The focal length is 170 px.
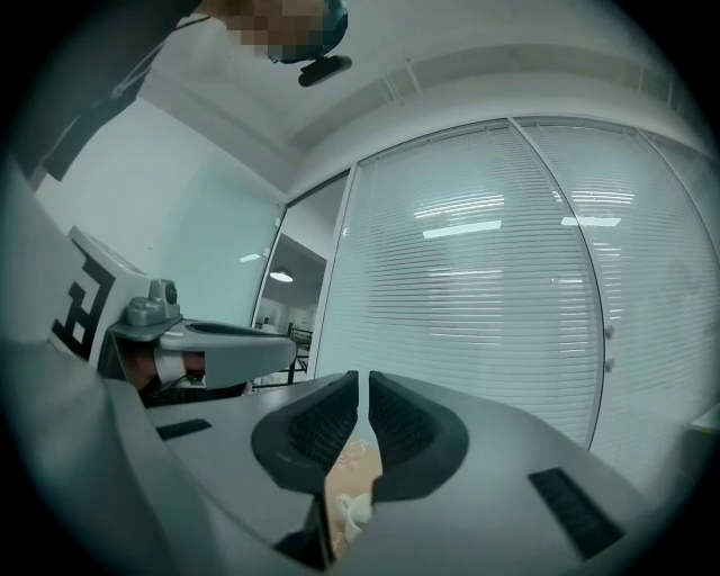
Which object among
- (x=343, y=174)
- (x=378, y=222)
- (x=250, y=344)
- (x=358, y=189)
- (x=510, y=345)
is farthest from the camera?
(x=343, y=174)

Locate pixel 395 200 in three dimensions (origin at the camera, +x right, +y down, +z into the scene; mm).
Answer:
(165, -421, 774)

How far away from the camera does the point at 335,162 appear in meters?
1.215

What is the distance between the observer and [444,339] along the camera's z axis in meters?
0.489

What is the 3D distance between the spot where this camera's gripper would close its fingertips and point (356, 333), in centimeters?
57.8

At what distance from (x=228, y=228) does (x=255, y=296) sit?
0.579m

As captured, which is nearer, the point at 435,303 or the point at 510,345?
the point at 510,345

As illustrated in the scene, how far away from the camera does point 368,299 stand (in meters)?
0.686

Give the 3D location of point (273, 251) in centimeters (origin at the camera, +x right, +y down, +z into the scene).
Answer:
(-78.1, -31.1, 139.5)

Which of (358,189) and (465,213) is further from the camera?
(358,189)

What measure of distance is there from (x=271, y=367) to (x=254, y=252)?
1448 mm

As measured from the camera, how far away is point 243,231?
1174 mm

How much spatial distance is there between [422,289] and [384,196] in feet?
1.806

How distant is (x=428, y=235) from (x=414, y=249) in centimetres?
7.6

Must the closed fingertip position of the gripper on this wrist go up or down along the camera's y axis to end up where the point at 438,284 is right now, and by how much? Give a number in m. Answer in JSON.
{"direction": "up", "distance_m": 0.061}

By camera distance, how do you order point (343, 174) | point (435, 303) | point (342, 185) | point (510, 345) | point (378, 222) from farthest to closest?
point (342, 185)
point (343, 174)
point (378, 222)
point (435, 303)
point (510, 345)

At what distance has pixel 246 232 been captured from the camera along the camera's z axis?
3.938ft

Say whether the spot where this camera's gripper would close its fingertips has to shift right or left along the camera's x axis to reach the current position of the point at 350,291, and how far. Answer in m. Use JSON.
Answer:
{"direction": "left", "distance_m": 0.043}

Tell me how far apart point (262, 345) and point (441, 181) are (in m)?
0.870

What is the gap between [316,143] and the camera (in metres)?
1.697

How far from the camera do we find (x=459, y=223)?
1.850 ft

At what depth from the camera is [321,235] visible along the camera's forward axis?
1864mm

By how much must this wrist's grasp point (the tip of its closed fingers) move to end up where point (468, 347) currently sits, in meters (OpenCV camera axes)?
(0.325, 0.128, 0.336)

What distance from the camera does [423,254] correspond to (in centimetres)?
61.4

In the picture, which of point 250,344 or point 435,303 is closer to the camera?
point 250,344

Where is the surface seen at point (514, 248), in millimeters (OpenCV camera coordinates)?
(490, -123, 429)

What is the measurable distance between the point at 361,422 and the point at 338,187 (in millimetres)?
1598
